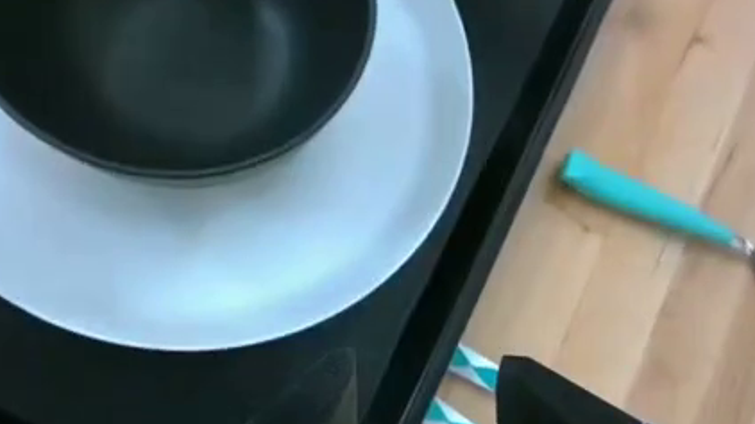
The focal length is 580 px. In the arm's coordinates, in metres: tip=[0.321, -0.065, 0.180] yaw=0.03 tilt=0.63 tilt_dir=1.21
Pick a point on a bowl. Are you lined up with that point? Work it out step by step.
Bowl: at (169, 56)
Where the gripper would land if lowered vertically: (301, 395)
Offset right in the image ~ -0.069 m
Offset up in the image ~ 0.156 m
Image right, in the arm's axes = (cos(yaw), sin(yaw)) = (cos(0.03), sin(0.03)) = (1.000, 0.030)
Image up, in the arm's axes = (-sin(yaw), cos(yaw)) = (-0.030, 1.000)
Move = offset right * image right + offset up * image up = -0.069 * (1.000, 0.030) + 0.156 * (-0.030, 1.000) = (-0.074, 0.154) m
Goal = tip + move = (0.321, -0.065) + (-0.074, 0.154) = (0.247, 0.089) m
Distance to move = sqrt((-0.074)**2 + 0.154**2) = 0.171 m
Lined up (within 0.02 m)? 0.171 >= 0.02, so no
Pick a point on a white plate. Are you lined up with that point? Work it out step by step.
White plate: at (158, 267)
Where the gripper would land if lowered vertically: (301, 395)
Offset right in the image ~ -0.067 m
Offset up in the image ~ 0.057 m
Image right, in the arm's axes = (cos(yaw), sin(yaw)) = (cos(0.03), sin(0.03)) = (1.000, 0.030)
Image up, in the arm's axes = (-sin(yaw), cos(yaw)) = (-0.030, 1.000)
Move = offset right * image right + offset up * image up = -0.067 * (1.000, 0.030) + 0.057 * (-0.030, 1.000) = (-0.069, 0.055) m
Goal = tip + move = (0.321, -0.065) + (-0.069, 0.055) = (0.252, -0.010) m
Distance to move = sqrt((-0.069)**2 + 0.055**2) = 0.088 m
Lined up (within 0.02 m)? 0.088 >= 0.02, so no
